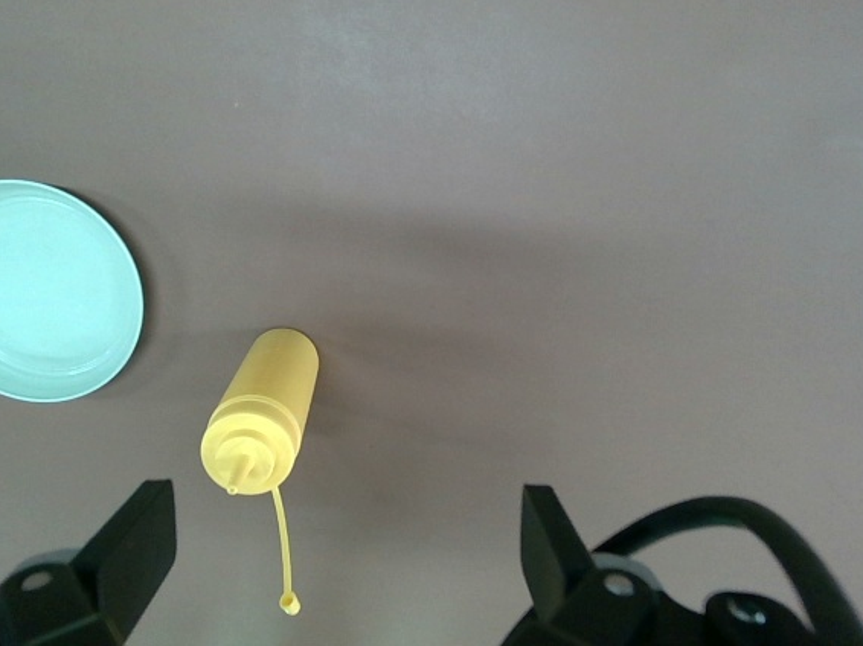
Is the yellow squeeze bottle still farther away than 10 centimeters along the line the tool tip is pointing?
Yes

how much left or right till im lined up with the yellow squeeze bottle
Measure in centimetres.
Left by 7.6 centimeters

